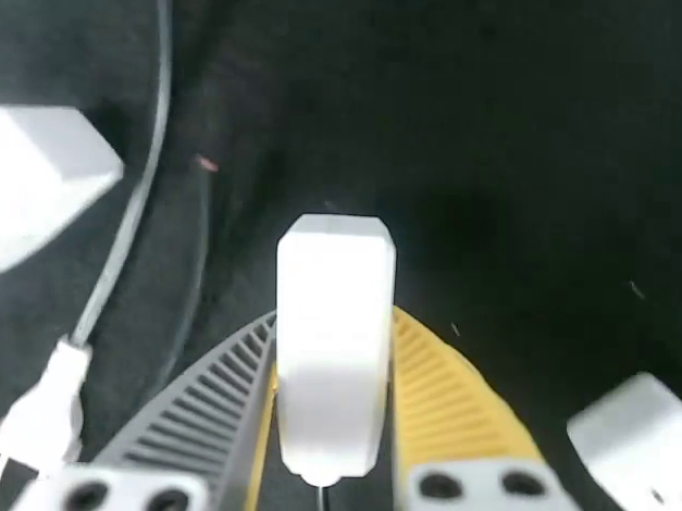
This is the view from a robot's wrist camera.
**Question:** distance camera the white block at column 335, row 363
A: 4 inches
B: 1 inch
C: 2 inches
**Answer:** A

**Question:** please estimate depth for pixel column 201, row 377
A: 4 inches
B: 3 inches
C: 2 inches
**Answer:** A

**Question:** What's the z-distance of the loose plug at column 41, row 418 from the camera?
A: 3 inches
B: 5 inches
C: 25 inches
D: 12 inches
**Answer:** B

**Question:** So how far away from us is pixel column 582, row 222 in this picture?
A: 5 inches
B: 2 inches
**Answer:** A

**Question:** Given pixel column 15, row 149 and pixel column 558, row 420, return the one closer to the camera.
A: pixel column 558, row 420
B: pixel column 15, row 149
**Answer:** B

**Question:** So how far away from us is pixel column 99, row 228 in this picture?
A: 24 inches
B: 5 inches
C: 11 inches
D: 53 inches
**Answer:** B

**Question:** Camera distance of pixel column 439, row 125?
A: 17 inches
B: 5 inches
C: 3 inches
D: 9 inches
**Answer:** B

